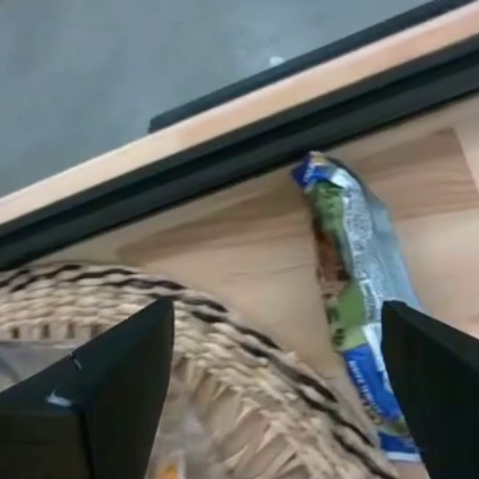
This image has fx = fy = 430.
From fingertips to the granola bars, what's the distance? Report lengths in millimetres. Reply in plain English.
Approximately 74 millimeters.
